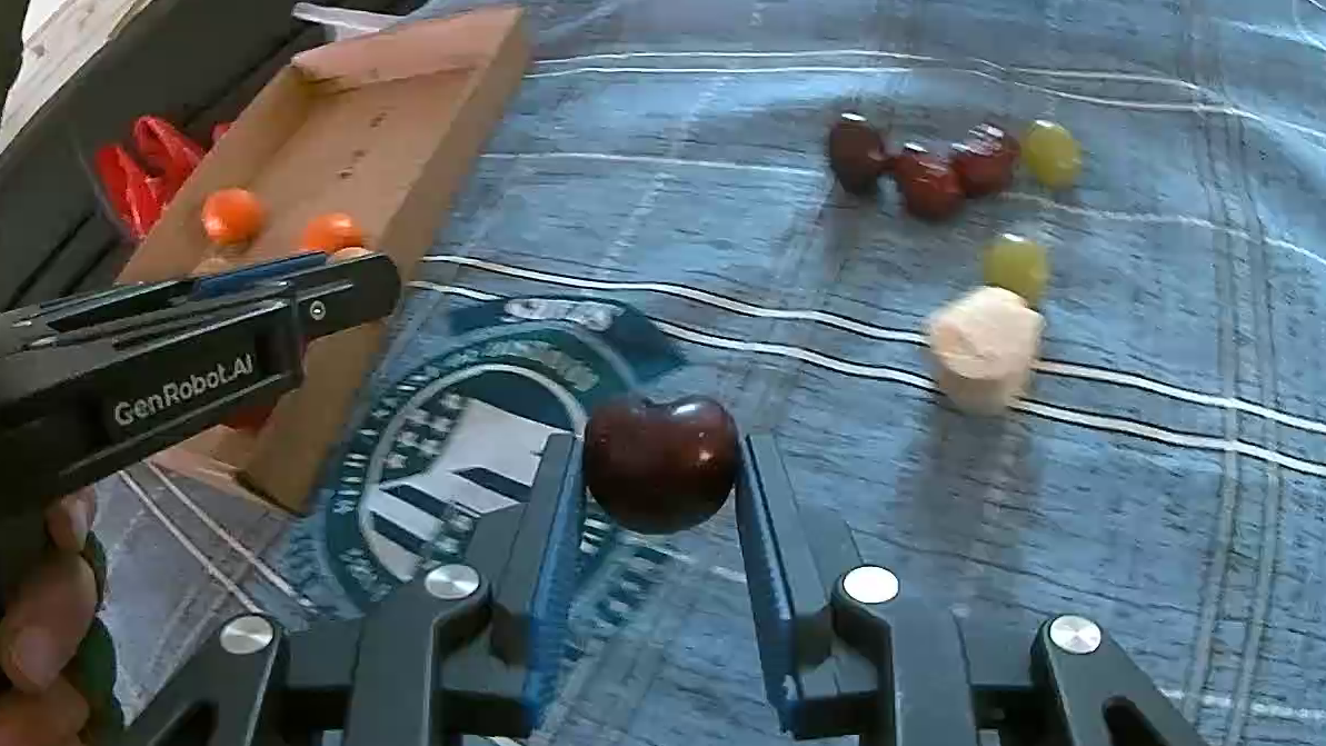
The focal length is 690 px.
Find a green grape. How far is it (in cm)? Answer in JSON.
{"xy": [1049, 146], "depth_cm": 21.3}
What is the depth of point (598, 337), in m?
0.235
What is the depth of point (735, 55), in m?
0.332
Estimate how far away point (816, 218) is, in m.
0.244
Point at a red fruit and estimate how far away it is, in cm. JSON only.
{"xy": [660, 467], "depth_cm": 11.2}
